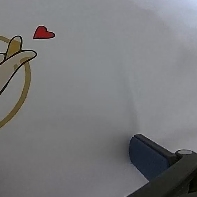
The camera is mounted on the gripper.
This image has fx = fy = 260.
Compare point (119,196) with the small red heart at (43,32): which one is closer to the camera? Point (119,196) is closer.
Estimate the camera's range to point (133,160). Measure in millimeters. Close to 141 millimeters.
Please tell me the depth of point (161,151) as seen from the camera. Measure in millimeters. Approximately 109 millimeters.
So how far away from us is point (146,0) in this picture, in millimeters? Maybe 217 millimeters.
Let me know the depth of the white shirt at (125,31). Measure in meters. Around 0.192 meters.
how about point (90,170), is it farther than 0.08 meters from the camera yep
